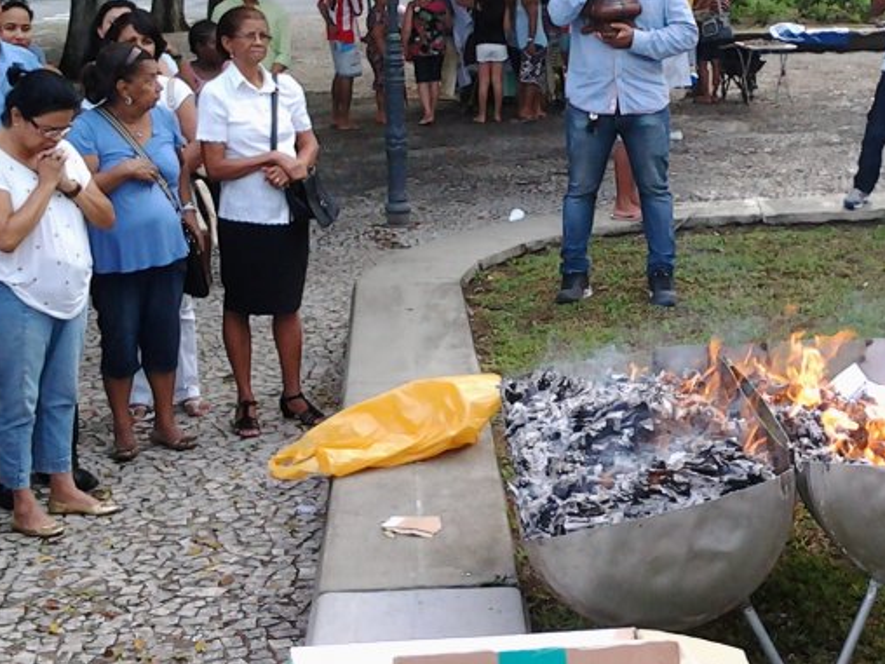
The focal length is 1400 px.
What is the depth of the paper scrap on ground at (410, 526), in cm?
461.5
